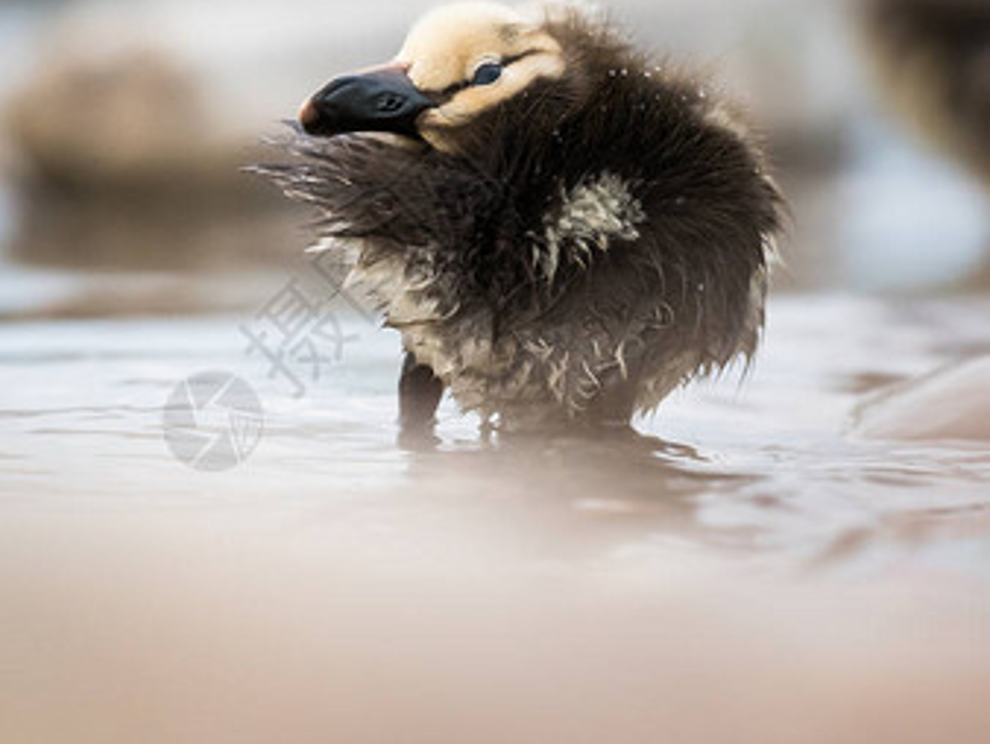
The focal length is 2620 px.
Seen from the camera, the duckling near <537, 215> lies at a depth of 66.6cm.
The picture puts the point at <382, 593> at a depth of 54.7cm.
The actual distance between the blurred rock near <355, 13> and the point at <382, 593> is close to 96.2cm.
Straight-line distance, the duckling near <537, 215> to the point at <528, 139>: 2.0cm.
Between the blurred rock near <355, 13> and the point at <528, 139>, the more distant from the lens is the blurred rock near <355, 13>.
Seen from the camera, the point at <856, 569> lies at a depth of 56.0cm.
